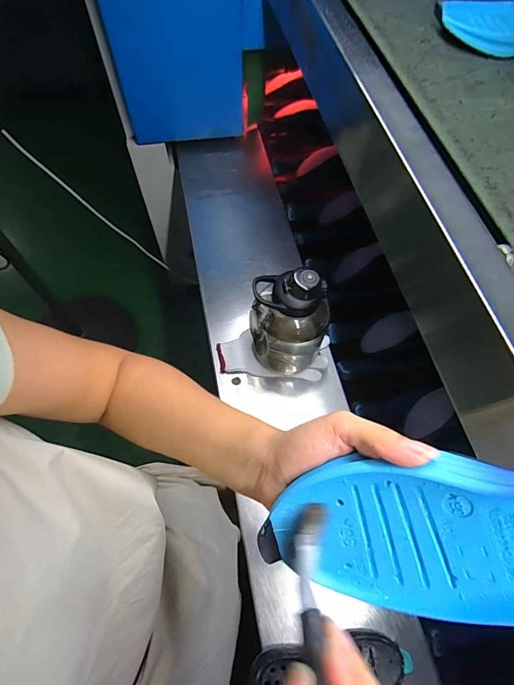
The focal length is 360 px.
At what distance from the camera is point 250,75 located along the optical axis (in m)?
0.877

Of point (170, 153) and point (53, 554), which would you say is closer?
point (53, 554)

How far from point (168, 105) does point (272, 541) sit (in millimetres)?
1179

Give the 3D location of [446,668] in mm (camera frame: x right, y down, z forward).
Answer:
(304, 524, 540)

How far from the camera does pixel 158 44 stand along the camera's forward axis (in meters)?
0.948

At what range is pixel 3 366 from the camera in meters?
0.208

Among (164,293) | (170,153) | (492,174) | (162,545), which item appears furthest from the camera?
(164,293)

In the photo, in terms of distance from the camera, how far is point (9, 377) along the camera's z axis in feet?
0.697

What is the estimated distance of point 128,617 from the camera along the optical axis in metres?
0.279

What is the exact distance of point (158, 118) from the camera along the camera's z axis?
1.092 metres

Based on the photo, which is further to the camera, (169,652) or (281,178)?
(281,178)

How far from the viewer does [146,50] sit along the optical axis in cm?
96.6

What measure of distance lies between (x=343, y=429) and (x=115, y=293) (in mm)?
1672

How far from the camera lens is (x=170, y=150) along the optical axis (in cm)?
96.0

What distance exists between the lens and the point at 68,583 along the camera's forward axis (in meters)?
0.198

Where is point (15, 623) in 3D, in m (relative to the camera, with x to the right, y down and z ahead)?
(-0.105, 0.124, 0.155)

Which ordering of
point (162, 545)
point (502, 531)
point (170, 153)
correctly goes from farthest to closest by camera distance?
point (170, 153), point (162, 545), point (502, 531)

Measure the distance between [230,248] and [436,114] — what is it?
504 millimetres

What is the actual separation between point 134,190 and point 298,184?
1.347 meters

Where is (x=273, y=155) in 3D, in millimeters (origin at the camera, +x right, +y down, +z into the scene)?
(48, -498, 1008)

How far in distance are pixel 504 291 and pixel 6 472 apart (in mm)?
360

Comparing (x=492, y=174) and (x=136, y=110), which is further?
(x=136, y=110)

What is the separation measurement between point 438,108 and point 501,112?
7.5 centimetres
